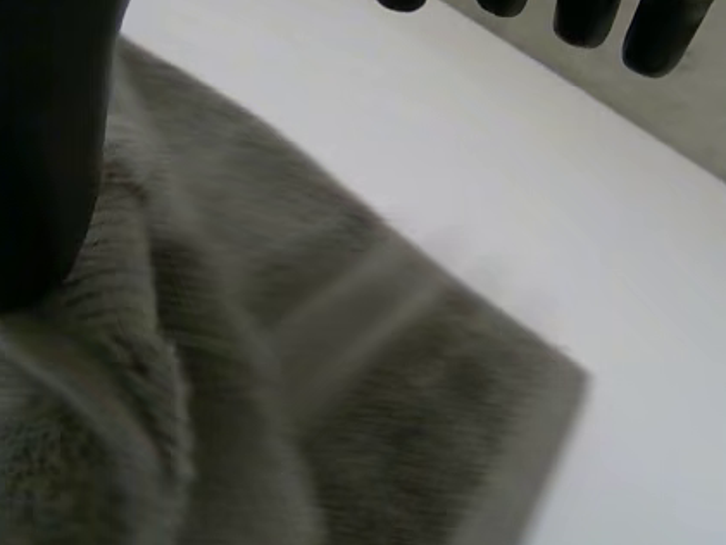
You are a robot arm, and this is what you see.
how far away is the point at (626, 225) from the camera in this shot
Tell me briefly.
Depth: 49.7 centimetres.
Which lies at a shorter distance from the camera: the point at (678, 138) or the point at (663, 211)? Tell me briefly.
the point at (663, 211)
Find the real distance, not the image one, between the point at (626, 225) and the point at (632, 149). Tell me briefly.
Approximately 11.9 centimetres.
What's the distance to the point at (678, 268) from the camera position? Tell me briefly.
I'd estimate 48.4 centimetres.
